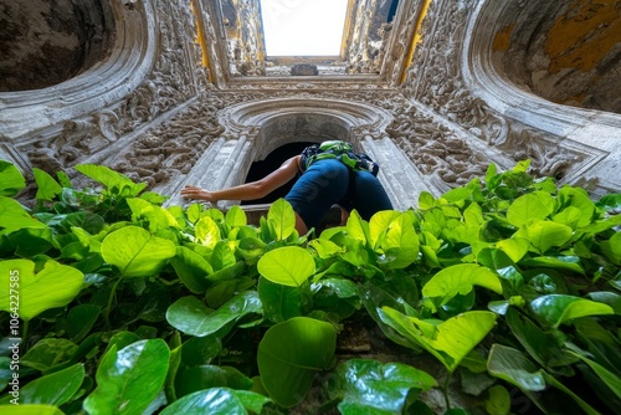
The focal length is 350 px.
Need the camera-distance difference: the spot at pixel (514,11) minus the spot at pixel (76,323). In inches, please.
68 inches
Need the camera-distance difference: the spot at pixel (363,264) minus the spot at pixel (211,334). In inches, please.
5 inches
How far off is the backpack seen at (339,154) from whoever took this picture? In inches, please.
61 inches
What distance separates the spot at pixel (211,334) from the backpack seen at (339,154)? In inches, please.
44 inches
